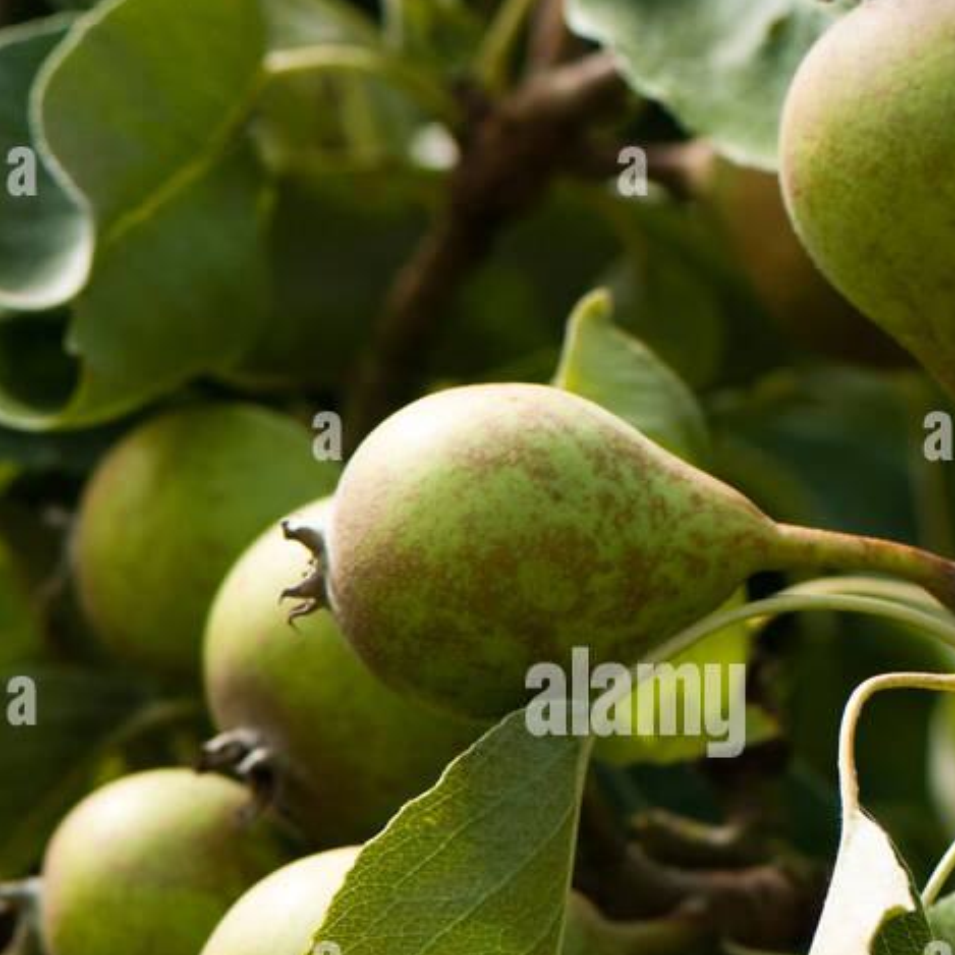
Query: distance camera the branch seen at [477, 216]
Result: 491 millimeters.
